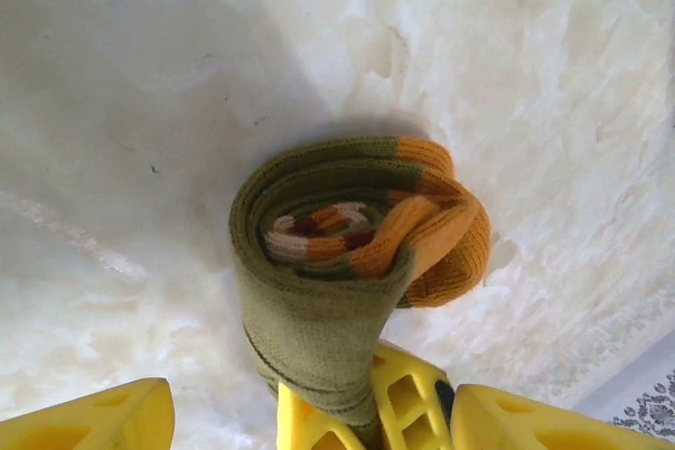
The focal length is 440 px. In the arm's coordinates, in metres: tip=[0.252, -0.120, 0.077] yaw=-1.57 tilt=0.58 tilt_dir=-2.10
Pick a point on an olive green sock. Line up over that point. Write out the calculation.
Olive green sock: pixel (339, 251)
Spot straight below the gripper: (249, 298)
Gap right in the picture ≈ 0.024 m
Gap up in the picture ≈ 0.009 m
Picture right, in the arm's axes = (cos(yaw), sin(yaw)) = (cos(-1.57), sin(-1.57)) = (0.001, -1.000)
Picture up, in the arm's axes = (-sin(yaw), cos(yaw)) = (1.000, 0.001)
Move = gap right · picture right + gap up · picture up = 0.024 · (0.001, -1.000) + 0.009 · (1.000, 0.001) = (0.009, -0.024) m
Goal = tip + move = (0.252, -0.120) + (0.009, -0.024) = (0.261, -0.144) m
Length of the move = √(0.009² + (-0.024)²) = 0.026 m
Lined up before moving (within 0.02 m)? 0.026 ≥ 0.02, so no
